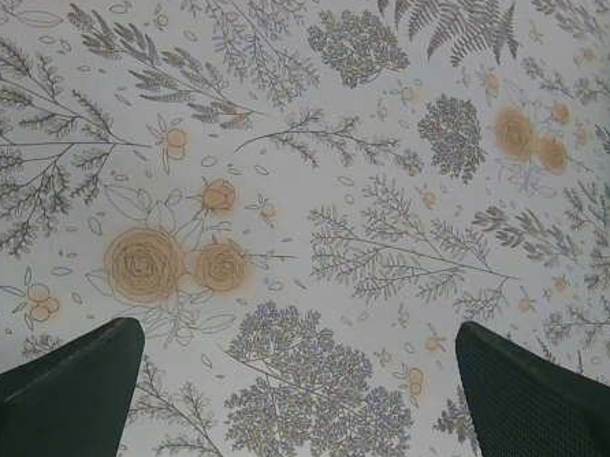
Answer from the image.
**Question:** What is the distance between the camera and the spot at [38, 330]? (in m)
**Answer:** ~0.248m

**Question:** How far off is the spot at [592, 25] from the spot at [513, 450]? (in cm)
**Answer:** ~47.1cm

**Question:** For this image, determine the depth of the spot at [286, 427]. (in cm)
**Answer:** ~29.0cm

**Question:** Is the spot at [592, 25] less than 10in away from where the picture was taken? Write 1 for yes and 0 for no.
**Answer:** 0

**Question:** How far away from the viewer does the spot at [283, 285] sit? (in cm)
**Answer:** ~30.5cm

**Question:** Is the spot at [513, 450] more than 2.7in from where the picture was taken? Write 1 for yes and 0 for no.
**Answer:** 1

